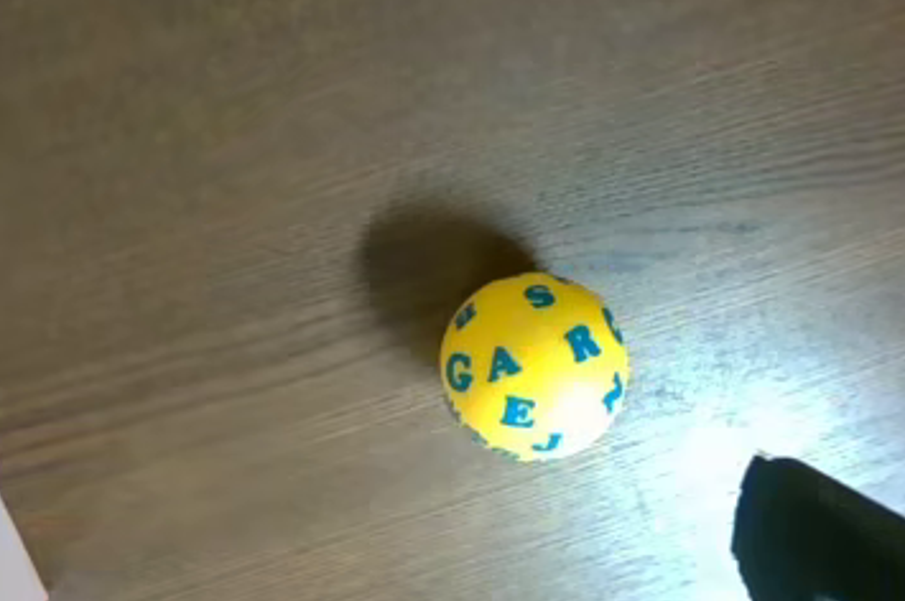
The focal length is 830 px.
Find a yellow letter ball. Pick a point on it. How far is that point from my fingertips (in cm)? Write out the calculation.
Where the fingertips would meet: at (360, 493), depth: about 9.5 cm
Yellow letter ball: at (536, 367), depth: about 26.5 cm
Forward = object depth - fingertip depth = 26.5 - 9.5 = 17.0 cm
Right of the fingertips: about 5.6 cm
Down from the fingertips: about 2.2 cm
Total distance = sqrt(forward^2 + right^2 + down^2) = sqrt(17.0^2 + 5.6^2 + 2.2^2) = 18.0 cm
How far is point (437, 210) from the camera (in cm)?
31.7
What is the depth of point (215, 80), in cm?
30.1
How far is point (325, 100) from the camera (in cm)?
30.6
